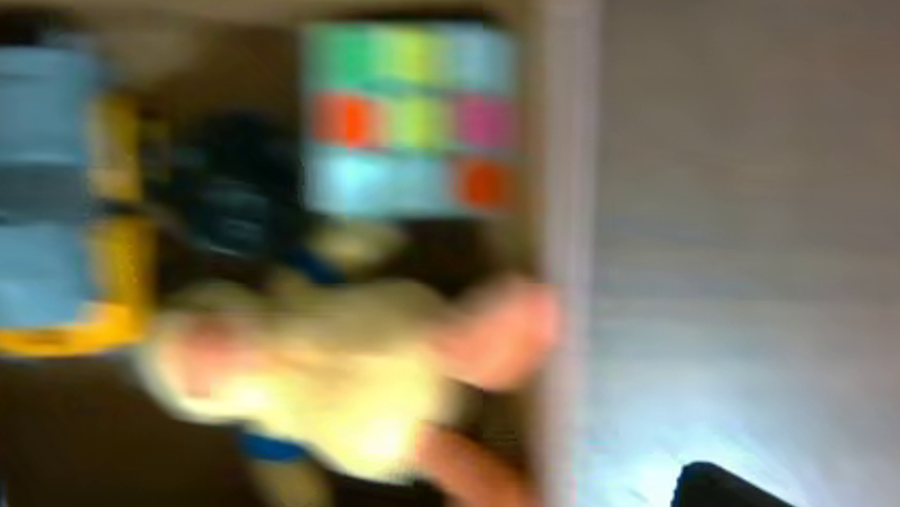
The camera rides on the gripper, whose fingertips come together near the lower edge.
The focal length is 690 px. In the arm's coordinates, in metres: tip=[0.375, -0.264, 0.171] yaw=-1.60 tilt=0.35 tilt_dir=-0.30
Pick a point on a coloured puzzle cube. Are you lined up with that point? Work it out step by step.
Coloured puzzle cube: pixel (411, 101)
Where the gripper would land: (306, 313)
Gap right in the image: about 0.031 m
Gap up in the image: about 0.067 m
Image right, in the arm's axes = (cos(yaw), sin(yaw)) = (cos(-1.60), sin(-1.60)) = (-0.029, -1.000)
Image up, in the arm's axes = (-sin(yaw), cos(yaw)) = (1.000, -0.029)
Move = gap right * image right + gap up * image up = 0.031 * (-0.029, -1.000) + 0.067 * (1.000, -0.029) = (0.066, -0.033) m
Goal = tip + move = (0.375, -0.264) + (0.066, -0.033) = (0.441, -0.297) m
Length of the move = sqrt(0.066^2 + (-0.033)^2) = 0.074 m
Lined up (within 0.02 m)? 0.074 >= 0.02, so no
